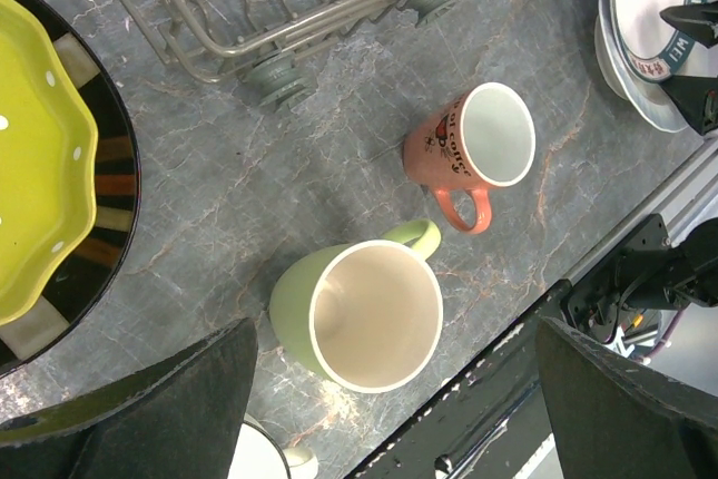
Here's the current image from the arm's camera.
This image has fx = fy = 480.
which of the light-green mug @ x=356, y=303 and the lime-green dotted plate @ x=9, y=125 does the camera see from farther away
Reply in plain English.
For the light-green mug @ x=356, y=303 versus the lime-green dotted plate @ x=9, y=125, the deeper object is the light-green mug.

